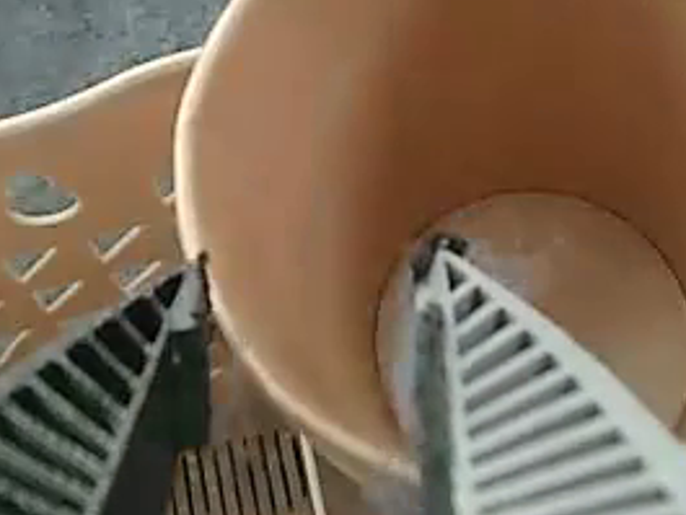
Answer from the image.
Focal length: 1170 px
Measured from the camera, the farther of point (x=104, y=3) and point (x=24, y=495) is point (x=104, y=3).
Measured from the camera, the farther of point (x=45, y=376) and point (x=9, y=45) is point (x=9, y=45).
The distance of point (x=104, y=3) from point (x=9, y=45) is about 32 mm.
